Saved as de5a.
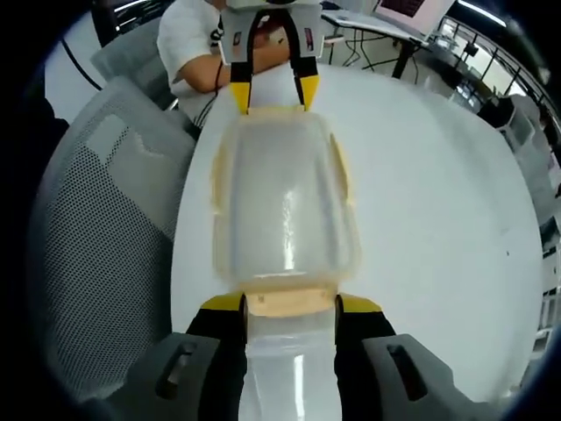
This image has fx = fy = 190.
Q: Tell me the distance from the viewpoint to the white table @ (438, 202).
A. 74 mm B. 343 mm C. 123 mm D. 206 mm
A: D. 206 mm
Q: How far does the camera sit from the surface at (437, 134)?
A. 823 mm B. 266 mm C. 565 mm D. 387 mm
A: B. 266 mm
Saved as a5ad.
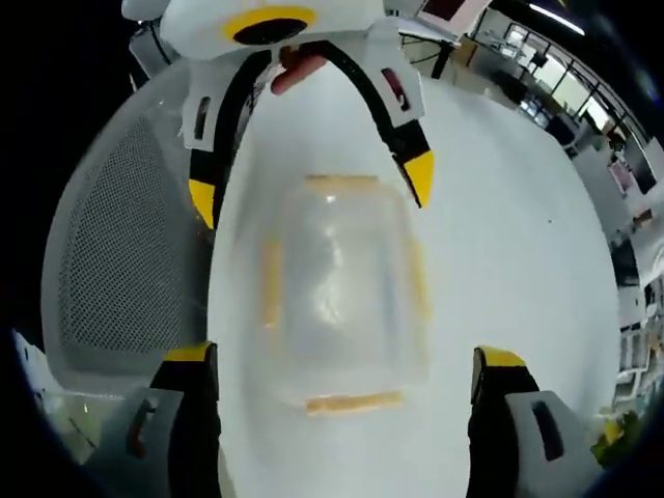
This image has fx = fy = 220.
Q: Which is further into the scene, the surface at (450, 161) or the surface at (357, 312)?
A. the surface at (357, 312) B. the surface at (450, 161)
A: B. the surface at (450, 161)
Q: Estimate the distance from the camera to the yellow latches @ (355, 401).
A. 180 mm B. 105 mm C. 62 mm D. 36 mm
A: A. 180 mm
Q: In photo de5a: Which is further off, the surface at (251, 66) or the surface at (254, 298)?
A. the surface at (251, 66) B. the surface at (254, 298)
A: A. the surface at (251, 66)
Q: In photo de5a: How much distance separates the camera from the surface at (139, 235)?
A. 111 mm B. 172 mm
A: B. 172 mm
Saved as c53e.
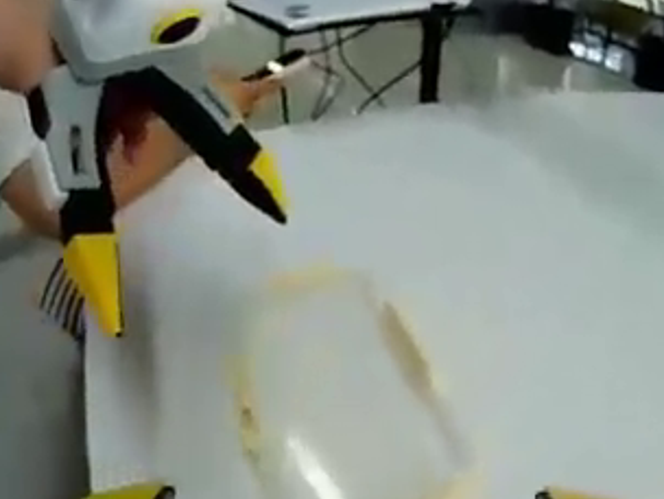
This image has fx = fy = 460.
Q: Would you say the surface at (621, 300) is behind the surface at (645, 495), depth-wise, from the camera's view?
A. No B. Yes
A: B. Yes
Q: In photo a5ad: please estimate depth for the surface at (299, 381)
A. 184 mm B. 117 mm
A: A. 184 mm
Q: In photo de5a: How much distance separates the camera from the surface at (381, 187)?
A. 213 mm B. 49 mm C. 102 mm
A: A. 213 mm
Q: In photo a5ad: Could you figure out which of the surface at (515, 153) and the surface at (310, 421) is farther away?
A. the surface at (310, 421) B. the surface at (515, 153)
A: B. the surface at (515, 153)
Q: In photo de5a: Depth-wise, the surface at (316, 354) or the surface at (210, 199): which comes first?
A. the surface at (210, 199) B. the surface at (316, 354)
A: B. the surface at (316, 354)
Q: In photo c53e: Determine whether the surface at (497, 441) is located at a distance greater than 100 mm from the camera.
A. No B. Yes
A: B. Yes
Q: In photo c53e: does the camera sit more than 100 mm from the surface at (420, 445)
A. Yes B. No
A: A. Yes
